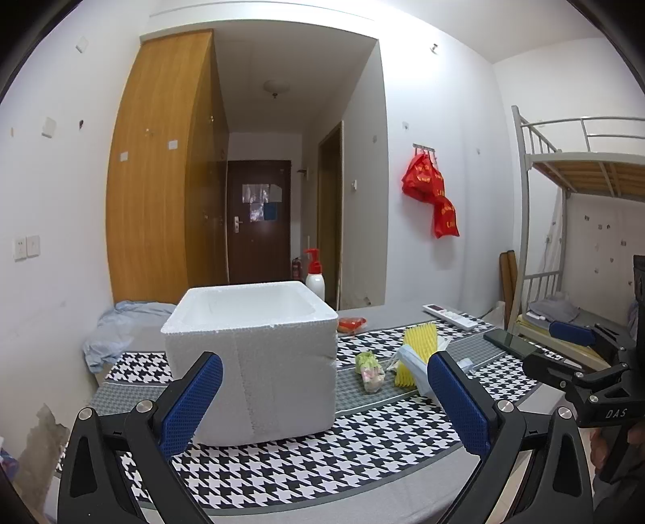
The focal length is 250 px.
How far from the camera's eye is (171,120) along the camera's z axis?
1078 mm

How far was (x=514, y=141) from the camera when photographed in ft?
5.59

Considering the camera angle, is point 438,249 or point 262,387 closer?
point 262,387

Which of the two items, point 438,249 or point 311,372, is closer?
point 311,372

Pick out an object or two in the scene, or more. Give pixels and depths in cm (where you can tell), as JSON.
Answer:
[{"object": "bunk bed", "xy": [561, 231]}, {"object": "green-pink crumpled wrapper", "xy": [371, 369], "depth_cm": 37.1}, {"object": "yellow foam net sleeve", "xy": [423, 338]}, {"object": "black phone", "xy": [512, 343], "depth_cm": 44.1}, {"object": "white remote", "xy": [454, 317], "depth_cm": 60.6}, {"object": "white foam box", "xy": [258, 355], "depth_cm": 22.3}]

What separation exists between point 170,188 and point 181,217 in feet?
0.63

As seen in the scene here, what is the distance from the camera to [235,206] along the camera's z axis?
3.62 m

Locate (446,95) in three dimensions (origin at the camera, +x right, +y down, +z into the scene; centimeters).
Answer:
(101.2, -154.2, 145.1)

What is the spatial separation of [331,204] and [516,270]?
2.23m

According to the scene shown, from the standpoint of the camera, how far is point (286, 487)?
188mm

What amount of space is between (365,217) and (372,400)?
1662 millimetres

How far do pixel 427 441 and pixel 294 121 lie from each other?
151.55 inches

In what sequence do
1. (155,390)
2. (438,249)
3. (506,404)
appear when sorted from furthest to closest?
(438,249) > (155,390) > (506,404)

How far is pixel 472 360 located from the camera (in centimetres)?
42.2

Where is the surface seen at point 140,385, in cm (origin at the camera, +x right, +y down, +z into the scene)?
(-32.3, 18.4, 31.8)

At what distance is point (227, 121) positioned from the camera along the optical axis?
286.8 cm

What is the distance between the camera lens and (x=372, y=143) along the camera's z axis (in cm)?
160.8

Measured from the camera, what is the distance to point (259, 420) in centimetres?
23.8
